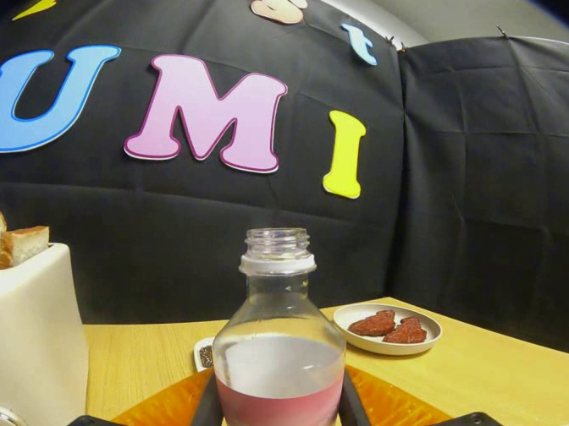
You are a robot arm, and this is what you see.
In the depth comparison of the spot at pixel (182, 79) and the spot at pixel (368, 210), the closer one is the spot at pixel (182, 79).
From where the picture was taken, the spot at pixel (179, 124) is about 50 centimeters away.
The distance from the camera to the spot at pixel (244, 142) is 59 centimeters.
